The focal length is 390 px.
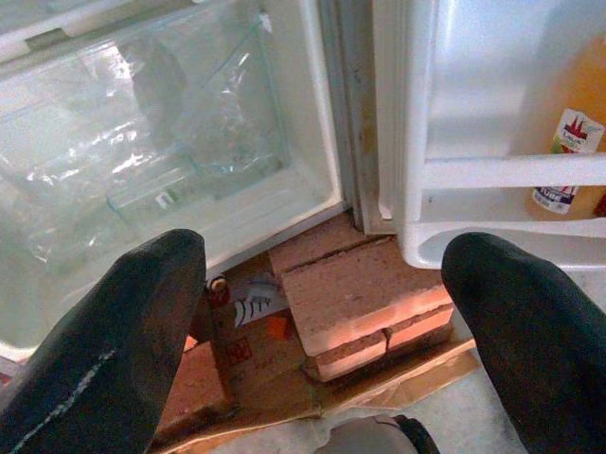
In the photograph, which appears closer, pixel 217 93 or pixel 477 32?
pixel 477 32

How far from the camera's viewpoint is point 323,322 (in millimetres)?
434

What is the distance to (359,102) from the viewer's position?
319 mm

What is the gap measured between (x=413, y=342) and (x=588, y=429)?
0.488 m

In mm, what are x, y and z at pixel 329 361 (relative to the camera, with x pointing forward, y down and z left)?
(480, 166, -31)

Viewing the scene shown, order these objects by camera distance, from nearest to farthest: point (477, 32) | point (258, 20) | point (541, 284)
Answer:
point (541, 284) < point (477, 32) < point (258, 20)

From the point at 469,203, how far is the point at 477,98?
0.082 metres

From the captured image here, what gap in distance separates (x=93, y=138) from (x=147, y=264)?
0.387m

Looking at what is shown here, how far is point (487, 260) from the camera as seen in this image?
0.272 feet

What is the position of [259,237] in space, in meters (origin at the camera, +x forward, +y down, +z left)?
(0.463, 0.012, 0.053)

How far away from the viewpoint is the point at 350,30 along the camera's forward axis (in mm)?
279

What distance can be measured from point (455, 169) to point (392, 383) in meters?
0.353

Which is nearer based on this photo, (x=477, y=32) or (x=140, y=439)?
(x=140, y=439)

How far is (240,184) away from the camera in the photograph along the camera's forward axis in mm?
505

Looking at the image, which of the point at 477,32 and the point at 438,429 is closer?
the point at 477,32

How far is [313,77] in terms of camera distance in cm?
33.9

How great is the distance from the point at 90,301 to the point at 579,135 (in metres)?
0.313

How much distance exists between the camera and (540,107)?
293 mm

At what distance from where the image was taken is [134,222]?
0.483m

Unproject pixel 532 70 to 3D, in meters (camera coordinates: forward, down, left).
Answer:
(0.276, -0.113, -0.164)

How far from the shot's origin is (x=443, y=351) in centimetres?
51.7

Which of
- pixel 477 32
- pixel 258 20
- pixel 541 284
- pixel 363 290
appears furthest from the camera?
pixel 363 290

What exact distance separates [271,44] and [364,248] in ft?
0.828
